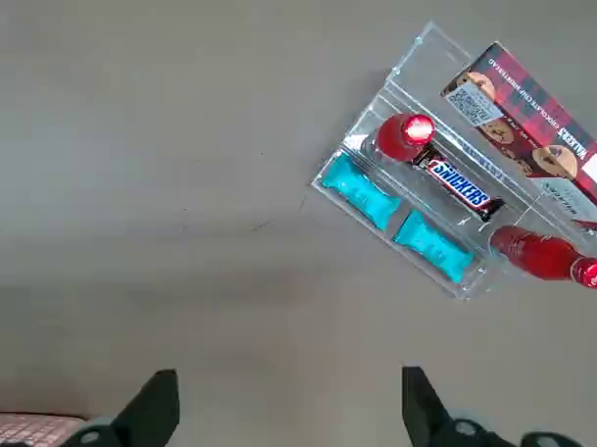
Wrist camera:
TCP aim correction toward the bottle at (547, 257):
26 cm right, 0 cm up
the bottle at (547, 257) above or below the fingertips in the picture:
above
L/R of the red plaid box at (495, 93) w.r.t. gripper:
right
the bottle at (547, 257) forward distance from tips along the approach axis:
26 cm
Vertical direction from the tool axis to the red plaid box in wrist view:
up
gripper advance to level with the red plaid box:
23 cm
